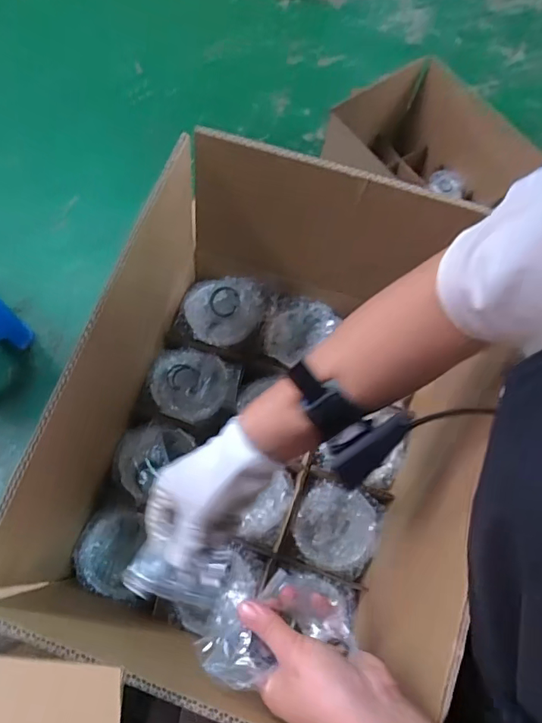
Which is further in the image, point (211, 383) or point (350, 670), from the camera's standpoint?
point (211, 383)

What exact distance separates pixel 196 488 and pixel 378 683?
188mm

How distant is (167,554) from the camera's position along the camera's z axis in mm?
366

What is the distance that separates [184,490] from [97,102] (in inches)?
73.01

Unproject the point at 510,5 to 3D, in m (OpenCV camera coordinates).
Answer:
(0.821, -1.230, 2.063)

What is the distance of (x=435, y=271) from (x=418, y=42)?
1.965m

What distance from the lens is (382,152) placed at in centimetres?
151.2

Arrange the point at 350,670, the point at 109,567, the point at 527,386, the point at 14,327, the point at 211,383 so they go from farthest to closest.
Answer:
the point at 14,327, the point at 211,383, the point at 109,567, the point at 350,670, the point at 527,386

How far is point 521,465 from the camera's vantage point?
0.231m

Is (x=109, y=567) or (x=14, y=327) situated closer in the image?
(x=109, y=567)

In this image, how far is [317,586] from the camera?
1.643 ft

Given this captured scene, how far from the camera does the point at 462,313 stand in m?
0.337

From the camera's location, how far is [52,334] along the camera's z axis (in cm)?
133.9

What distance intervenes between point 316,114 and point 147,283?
55.67 inches

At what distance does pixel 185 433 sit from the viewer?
1.815 ft

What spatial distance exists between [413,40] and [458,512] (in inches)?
79.95

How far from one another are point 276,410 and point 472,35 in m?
2.091

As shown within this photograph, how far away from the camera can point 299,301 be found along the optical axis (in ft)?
2.129

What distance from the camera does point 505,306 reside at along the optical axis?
1.051 ft

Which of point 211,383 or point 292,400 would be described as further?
point 211,383

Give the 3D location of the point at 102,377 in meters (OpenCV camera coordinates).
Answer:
(-0.245, 0.029, 0.638)

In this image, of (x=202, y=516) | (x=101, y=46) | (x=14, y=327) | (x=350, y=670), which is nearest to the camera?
(x=350, y=670)

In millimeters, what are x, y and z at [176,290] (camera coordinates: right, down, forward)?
(-138, -88, 654)
